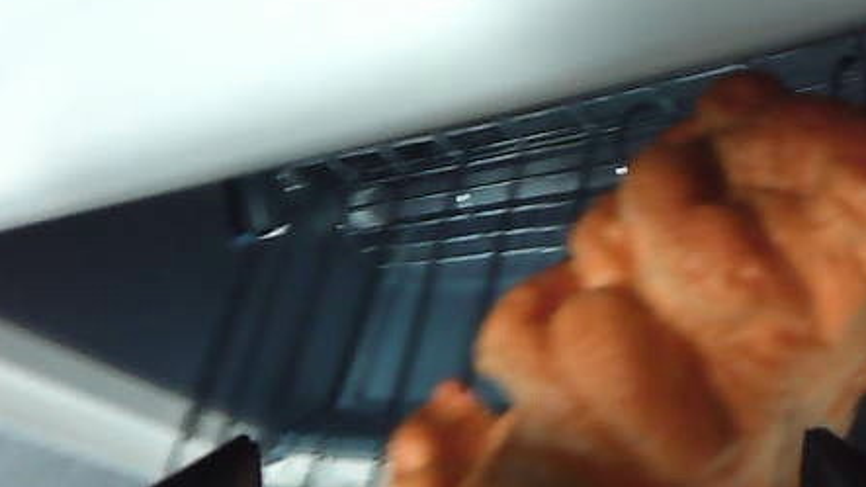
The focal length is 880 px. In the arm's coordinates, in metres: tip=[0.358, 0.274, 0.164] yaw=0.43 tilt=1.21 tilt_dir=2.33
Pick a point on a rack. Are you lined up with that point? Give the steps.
Rack: pixel (399, 237)
Spot straight below the gripper: (537, 461)
Error right in the image ~ -0.120 m
Error up in the image ~ 0.157 m
Image right, in the arm's axes = (cos(yaw), sin(yaw)) = (cos(0.43), sin(0.43)) = (0.909, 0.417)
Image up, in the arm's axes = (-sin(yaw), cos(yaw)) = (-0.417, 0.909)
Move = error right * image right + error up * image up = -0.120 * (0.909, 0.417) + 0.157 * (-0.417, 0.909) = (-0.175, 0.093) m
New position = tip + move = (0.358, 0.274) + (-0.175, 0.093) = (0.183, 0.367) m
Length of the move = sqrt((-0.175)**2 + 0.093**2) = 0.198 m
Lined up (within 0.02 m)? 0.198 >= 0.02, so no
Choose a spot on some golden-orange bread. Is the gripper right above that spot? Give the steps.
Golden-orange bread: pixel (741, 290)
Spot straight below the gripper: (537, 461)
Error right in the image ~ 0.030 m
Error up in the image ~ 0.020 m
Image right, in the arm's axes = (cos(yaw), sin(yaw)) = (cos(0.43), sin(0.43)) = (0.909, 0.417)
Image up, in the arm's axes = (-sin(yaw), cos(yaw)) = (-0.417, 0.909)
Move = error right * image right + error up * image up = 0.030 * (0.909, 0.417) + 0.020 * (-0.417, 0.909) = (0.019, 0.031) m
New position = tip + move = (0.358, 0.274) + (0.019, 0.031) = (0.377, 0.305) m
Length of the move = sqrt(0.019**2 + 0.031**2) = 0.036 m
Lined up (within 0.02 m)? 0.036 >= 0.02, so no
